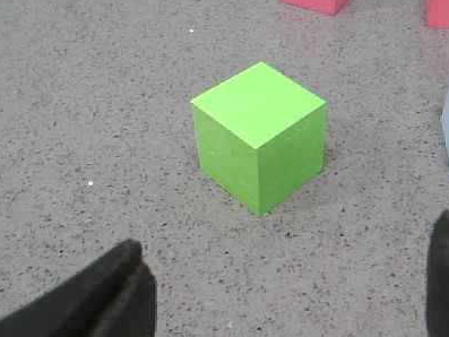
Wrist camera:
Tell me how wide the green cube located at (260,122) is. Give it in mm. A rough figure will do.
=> Around 89 millimeters.
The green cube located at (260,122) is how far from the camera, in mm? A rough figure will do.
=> Around 325 millimeters.
